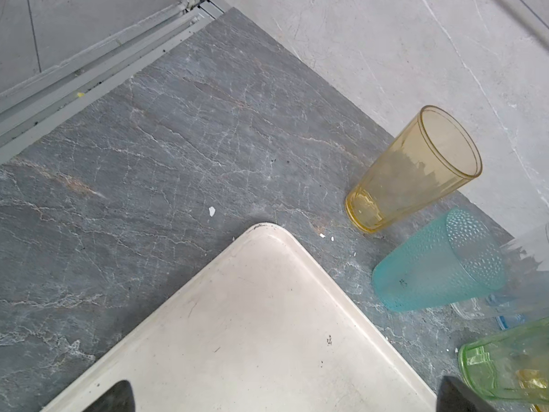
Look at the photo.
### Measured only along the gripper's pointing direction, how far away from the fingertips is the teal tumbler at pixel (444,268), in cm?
16.8 cm.

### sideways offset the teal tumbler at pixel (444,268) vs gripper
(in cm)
14.2 cm right.

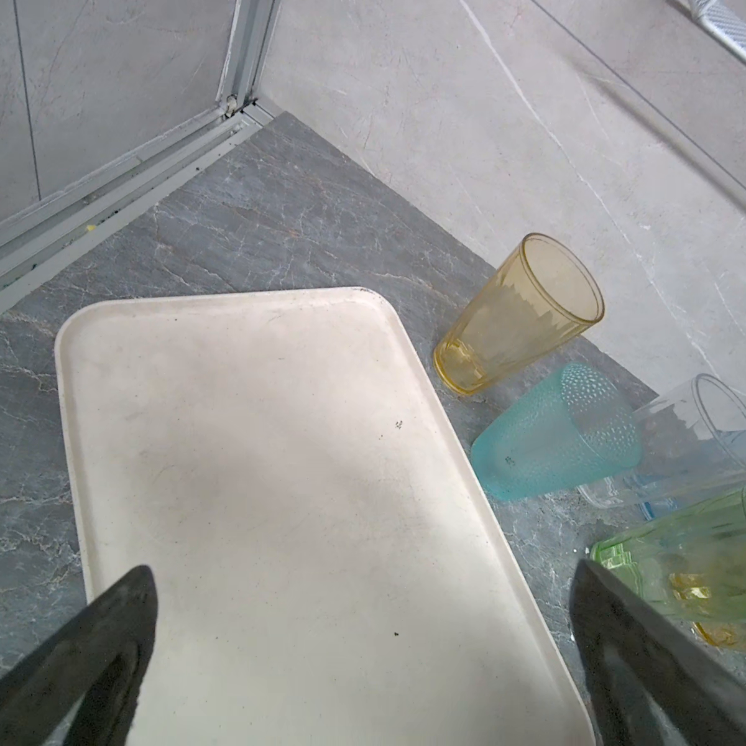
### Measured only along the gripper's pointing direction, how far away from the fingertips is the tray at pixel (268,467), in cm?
16.3 cm.

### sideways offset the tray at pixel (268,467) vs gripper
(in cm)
6.6 cm left.

